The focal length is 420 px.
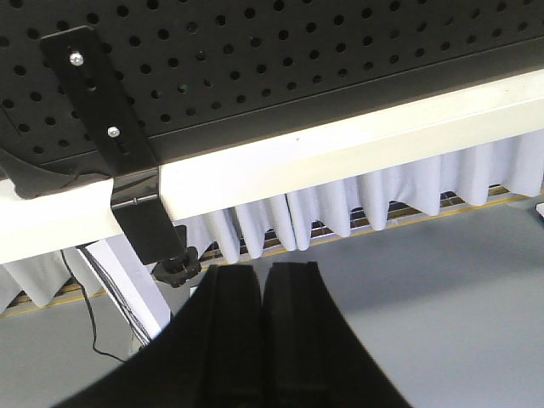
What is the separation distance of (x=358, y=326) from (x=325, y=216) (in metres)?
0.35

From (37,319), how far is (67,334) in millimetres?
147

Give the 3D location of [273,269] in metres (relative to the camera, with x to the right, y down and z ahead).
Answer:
(0.003, 0.022, 0.110)

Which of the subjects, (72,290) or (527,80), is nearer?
(527,80)

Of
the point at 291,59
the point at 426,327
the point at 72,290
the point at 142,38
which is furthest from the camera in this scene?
the point at 72,290

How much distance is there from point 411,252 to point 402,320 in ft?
0.78

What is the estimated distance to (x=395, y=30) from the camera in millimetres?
260

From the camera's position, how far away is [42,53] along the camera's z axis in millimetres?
233

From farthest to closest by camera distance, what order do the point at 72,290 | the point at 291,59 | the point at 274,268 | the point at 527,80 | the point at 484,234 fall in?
1. the point at 72,290
2. the point at 484,234
3. the point at 527,80
4. the point at 291,59
5. the point at 274,268

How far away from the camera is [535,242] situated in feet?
3.93

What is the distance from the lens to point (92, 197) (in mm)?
279

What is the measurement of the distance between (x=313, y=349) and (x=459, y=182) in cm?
137.3

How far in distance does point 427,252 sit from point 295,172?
1098 mm

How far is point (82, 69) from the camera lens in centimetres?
23.7

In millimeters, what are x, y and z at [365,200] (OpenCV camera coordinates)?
(313, 44, 1272)

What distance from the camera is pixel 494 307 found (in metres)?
1.07

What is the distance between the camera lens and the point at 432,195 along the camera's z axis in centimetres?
126.6

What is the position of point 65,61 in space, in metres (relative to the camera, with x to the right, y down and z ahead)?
(-0.109, -0.069, 0.233)

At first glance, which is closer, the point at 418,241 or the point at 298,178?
the point at 298,178

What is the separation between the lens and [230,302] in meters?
0.09

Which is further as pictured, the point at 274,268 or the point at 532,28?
the point at 532,28

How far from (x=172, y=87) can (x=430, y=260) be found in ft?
3.75

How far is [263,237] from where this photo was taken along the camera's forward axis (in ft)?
4.40
